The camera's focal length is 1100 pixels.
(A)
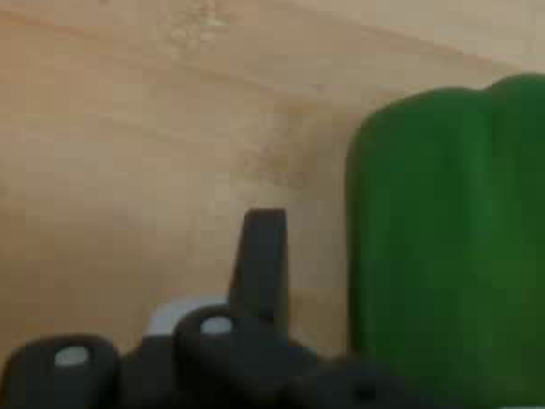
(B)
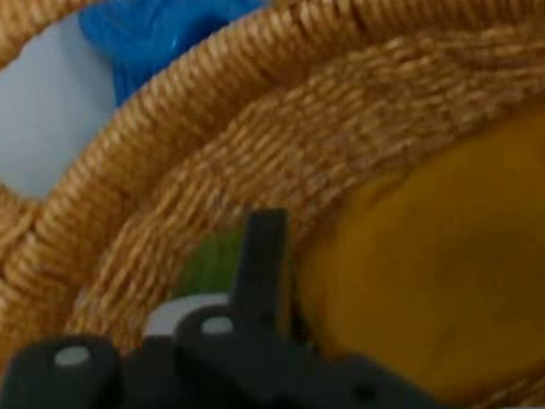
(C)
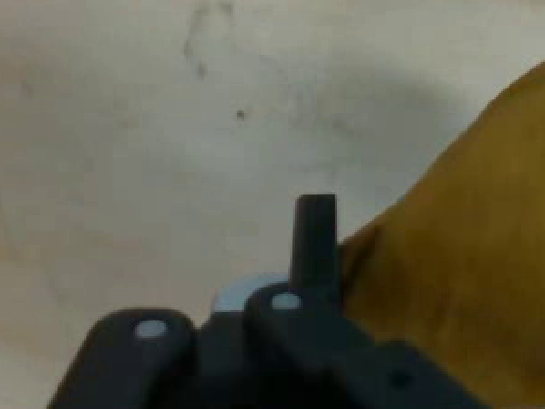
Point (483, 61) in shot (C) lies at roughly 28.8 cm from the camera.
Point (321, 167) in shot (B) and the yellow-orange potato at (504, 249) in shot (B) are 6.8 cm apart.
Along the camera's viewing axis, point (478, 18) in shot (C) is 28.9 cm out.
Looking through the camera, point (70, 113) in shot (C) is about 30.1 cm away.
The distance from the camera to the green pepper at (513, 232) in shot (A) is 19.9 cm.
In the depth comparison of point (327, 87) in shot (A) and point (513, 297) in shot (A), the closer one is point (513, 297) in shot (A).
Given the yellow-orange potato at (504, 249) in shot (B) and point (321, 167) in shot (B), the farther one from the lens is point (321, 167) in shot (B).
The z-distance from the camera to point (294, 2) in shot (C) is 29.6 cm.
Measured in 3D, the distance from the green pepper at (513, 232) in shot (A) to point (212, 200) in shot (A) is 8.8 cm.
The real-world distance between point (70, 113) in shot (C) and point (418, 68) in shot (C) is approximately 9.4 cm.
